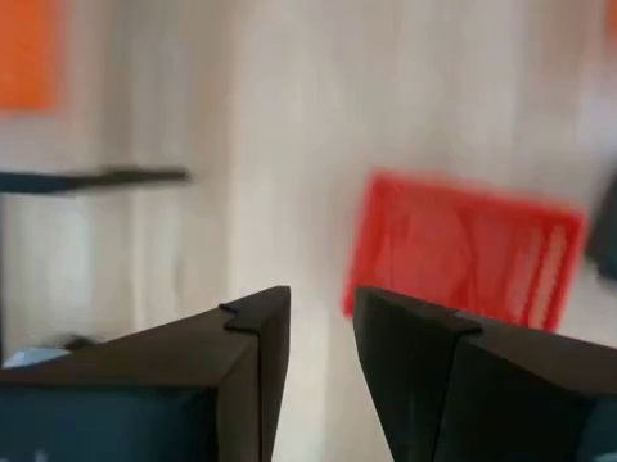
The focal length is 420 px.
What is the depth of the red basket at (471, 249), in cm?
33.9
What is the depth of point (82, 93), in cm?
37.4
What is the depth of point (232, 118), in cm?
36.0
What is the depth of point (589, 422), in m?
0.04
